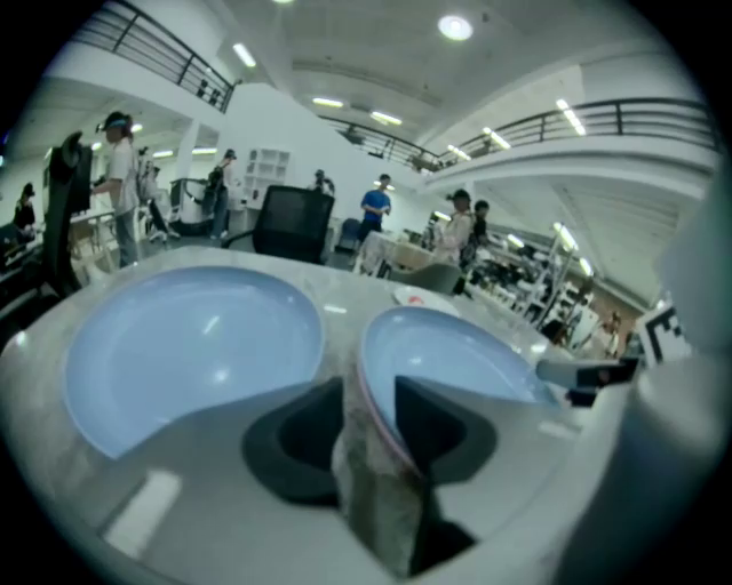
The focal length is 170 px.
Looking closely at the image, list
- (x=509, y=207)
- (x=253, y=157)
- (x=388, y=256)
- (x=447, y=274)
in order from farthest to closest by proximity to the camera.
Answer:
(x=509, y=207) → (x=253, y=157) → (x=388, y=256) → (x=447, y=274)

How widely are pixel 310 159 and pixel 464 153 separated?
390.6 centimetres

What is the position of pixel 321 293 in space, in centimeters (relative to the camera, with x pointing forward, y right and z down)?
(30.2, -8.2, -0.2)

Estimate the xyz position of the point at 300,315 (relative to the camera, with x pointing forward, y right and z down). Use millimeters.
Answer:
(197, -80, 26)

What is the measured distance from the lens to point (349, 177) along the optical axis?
3384 mm

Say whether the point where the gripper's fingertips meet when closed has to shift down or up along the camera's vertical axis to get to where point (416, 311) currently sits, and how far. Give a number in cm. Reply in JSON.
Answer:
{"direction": "up", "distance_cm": 3.4}

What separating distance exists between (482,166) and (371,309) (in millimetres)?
3939

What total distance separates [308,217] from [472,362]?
117.4 cm

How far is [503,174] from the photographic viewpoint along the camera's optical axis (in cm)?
204.0

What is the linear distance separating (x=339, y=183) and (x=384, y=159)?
2.495 meters

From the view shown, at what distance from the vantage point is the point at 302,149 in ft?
9.298

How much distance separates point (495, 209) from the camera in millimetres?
3634

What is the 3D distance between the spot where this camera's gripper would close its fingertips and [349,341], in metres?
0.109

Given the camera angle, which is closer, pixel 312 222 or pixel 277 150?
pixel 312 222

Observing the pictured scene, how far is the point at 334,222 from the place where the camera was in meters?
3.540

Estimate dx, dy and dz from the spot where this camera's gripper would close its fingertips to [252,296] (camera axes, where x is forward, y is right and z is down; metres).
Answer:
(0.096, -0.162, -0.050)

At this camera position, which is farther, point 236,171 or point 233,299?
point 236,171

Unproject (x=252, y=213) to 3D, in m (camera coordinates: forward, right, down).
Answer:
(3.085, -2.467, -1.737)

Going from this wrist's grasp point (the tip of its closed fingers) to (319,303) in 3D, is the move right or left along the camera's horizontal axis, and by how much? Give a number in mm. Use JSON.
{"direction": "left", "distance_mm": 85}

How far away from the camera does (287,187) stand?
1007 millimetres

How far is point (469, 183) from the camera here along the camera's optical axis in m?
2.901

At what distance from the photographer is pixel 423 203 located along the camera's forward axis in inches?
232.51

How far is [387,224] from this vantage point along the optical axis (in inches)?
236.75

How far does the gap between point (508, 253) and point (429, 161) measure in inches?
178.04

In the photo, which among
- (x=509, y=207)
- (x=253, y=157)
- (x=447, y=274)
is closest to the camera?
(x=447, y=274)

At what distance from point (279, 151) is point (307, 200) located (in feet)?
10.524

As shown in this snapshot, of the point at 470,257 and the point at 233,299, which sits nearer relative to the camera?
the point at 233,299
